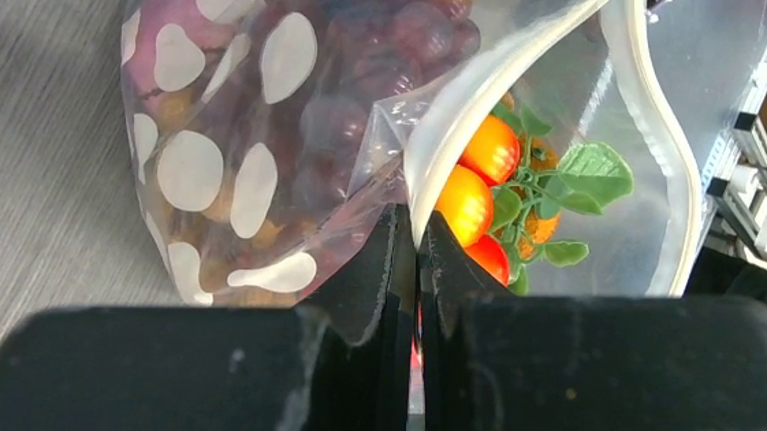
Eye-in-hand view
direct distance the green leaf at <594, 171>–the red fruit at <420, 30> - 9cm
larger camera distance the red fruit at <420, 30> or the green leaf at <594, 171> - the green leaf
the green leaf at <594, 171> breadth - 3cm
